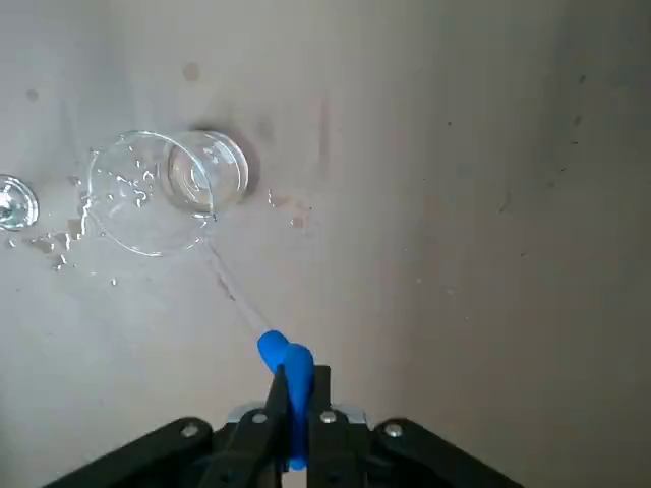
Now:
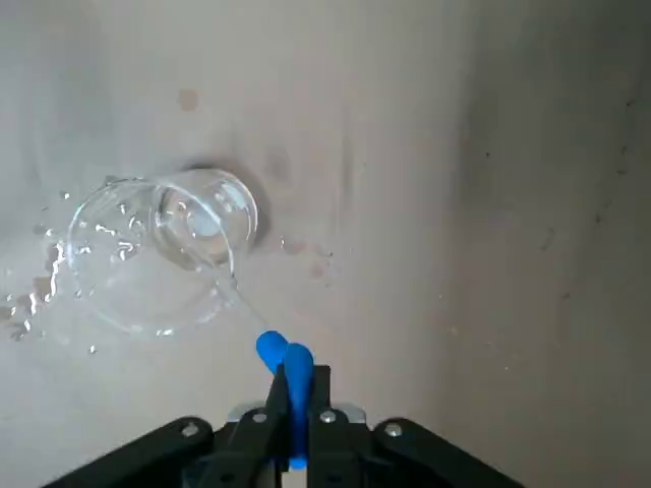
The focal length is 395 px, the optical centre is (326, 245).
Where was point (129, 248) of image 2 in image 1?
[143, 197]
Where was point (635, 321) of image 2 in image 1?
[587, 281]
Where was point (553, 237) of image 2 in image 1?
[510, 200]
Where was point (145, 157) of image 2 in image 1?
[156, 119]
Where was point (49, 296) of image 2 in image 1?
[80, 235]
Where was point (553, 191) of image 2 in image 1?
[510, 158]
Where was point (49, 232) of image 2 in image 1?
[80, 181]
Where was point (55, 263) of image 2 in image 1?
[84, 208]
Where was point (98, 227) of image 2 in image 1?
[118, 178]
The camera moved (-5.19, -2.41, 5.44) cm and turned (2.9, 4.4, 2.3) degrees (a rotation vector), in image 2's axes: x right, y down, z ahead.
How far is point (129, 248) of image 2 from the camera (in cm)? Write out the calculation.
In image 1: (143, 197)
Lens distortion: small
With the camera's turn undone = (143, 197) rotated by (-2.9, -4.4, -2.3) degrees = (104, 224)
Shift in x = 104 - 129 = -25 px
Pixels from centre = 104 - 326 = -222 px
Depth = (focal length * move right - pixels from centre * move ahead) / shift = (395 * (-5.19) - (-222) * 5.44) / (-25) = (-2050.05 - (-1207.68)) / (-25) = -842.37 / (-25) = 33.7 cm
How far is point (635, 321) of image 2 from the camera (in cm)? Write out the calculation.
In image 1: (587, 281)
Lens distortion: small
With the camera's turn undone = (587, 281) rotated by (-2.9, -4.4, -2.3) degrees = (548, 290)
Shift in x = 548 - 635 = -87 px
Pixels from centre = 548 - 326 = 222 px
Depth = (focal length * move right - pixels from centre * move ahead) / shift = (395 * (-5.19) - 222 * 5.44) / (-87) = (-2050.05 - 1207.68) / (-87) = -3257.73 / (-87) = 37.4 cm
